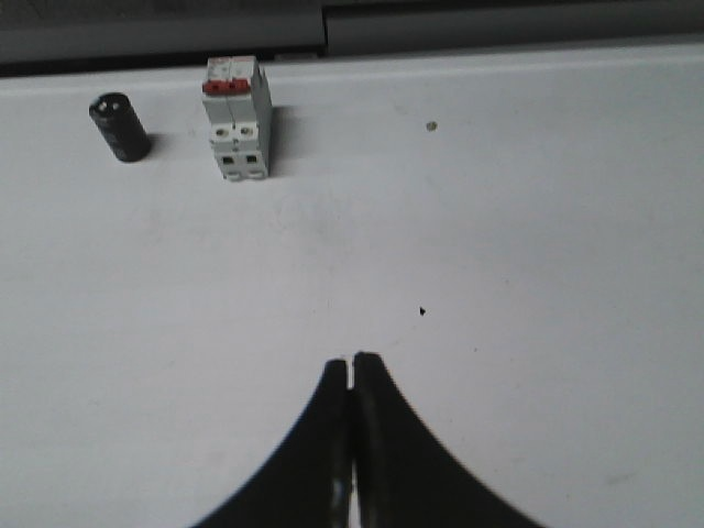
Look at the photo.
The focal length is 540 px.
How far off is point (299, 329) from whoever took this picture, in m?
roughly 0.349 metres
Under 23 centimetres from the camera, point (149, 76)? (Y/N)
N
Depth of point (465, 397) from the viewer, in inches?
roughly 12.5 inches
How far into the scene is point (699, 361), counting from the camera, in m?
roughly 0.323 metres
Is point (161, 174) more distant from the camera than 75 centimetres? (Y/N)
N
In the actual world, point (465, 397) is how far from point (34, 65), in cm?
roughly 47.7 centimetres
